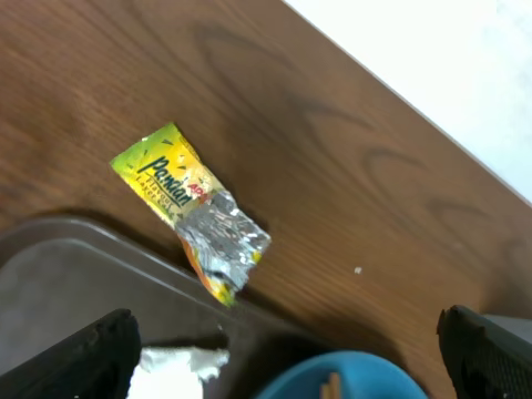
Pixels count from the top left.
Question: I'm teleoperating. How do I nudge the gripper in its own frame to get to the light blue cup?
Answer: 2.9 inches to the right; 7.5 inches down; 5.1 inches forward

Question: How far to the side of the end effector does the snack wrapper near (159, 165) lie?
Answer: 3.8 inches to the left

Question: How much further along its pointing direction must the tool tip go to reach the level of the snack wrapper?
Answer: 7.3 inches

Question: Measure the sideways offset of the brown tray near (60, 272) from the jaws.
Answer: 5.8 inches to the left

Question: Say the depth of the brown tray.
Answer: 9.2 inches

